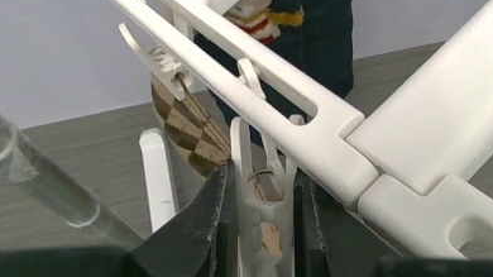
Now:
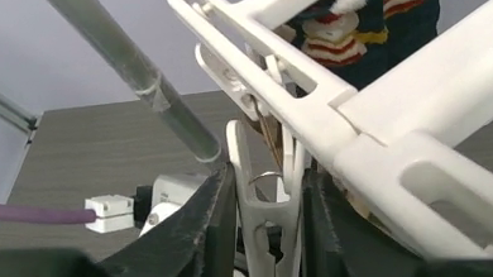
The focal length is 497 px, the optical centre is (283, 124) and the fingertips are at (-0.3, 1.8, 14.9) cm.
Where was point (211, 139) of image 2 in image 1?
[86, 197]
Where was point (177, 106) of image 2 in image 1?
[42, 167]
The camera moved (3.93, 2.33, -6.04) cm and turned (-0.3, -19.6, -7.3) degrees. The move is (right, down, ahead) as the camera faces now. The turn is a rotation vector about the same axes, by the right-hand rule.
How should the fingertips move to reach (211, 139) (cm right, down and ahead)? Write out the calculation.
In image 1: (86, 197)
Lens distortion: small
Corrected for the turn = (86, 197) rotated by (0.3, 19.6, 7.3) degrees = (258, 176)
Disparity in x = 258 - 211 = 47 px
Pixels from centre = 258 - 283 = -25 px
Depth = (focal length × move right - pixels from centre × move ahead) / disparity = (497 × 3.93 - (-25) × (-6.04)) / 47 = (1953.21 - 151) / 47 = 1802.21 / 47 = 38.3 cm
Right of the camera = (x - centre x) × depth / focal length = (211 - 283) × 38.3 / 497 = -5.5 cm
Down from the camera = (y - centre y) × depth / focal length = (139 - 124) × 38.3 / 497 = 1.2 cm
From the fingertips = (right, down, depth) - fingertips = (-5.5, 1.2, 38.3) - (-0.3, 1.8, 14.9) = (-5.2, -0.6, 23.4) cm
Would the fingertips close on that exact spot? no
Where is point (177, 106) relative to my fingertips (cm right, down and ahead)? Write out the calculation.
In image 1: (42, 167)
Lens distortion: small
Corrected for the turn = (42, 167) rotated by (0.3, 19.6, 7.3) degrees = (225, 143)
Disparity in x = 225 - 177 = 48 px
Pixels from centre = 225 - 283 = -58 px
Depth = (focal length × move right - pixels from centre × move ahead) / disparity = (497 × 3.93 - (-58) × (-6.04)) / 48 = (1953.21 - 350.32) / 48 = 1602.89 / 48 = 33.4 cm
Right of the camera = (x - centre x) × depth / focal length = (177 - 283) × 33.4 / 497 = -7.1 cm
Down from the camera = (y - centre y) × depth / focal length = (106 - 124) × 33.4 / 497 = -1.2 cm
From the fingertips = (right, down, depth) - fingertips = (-7.1, -1.2, 33.4) - (-0.3, 1.8, 14.9) = (-6.8, -3.0, 18.5) cm
Would the fingertips close on that exact spot? no
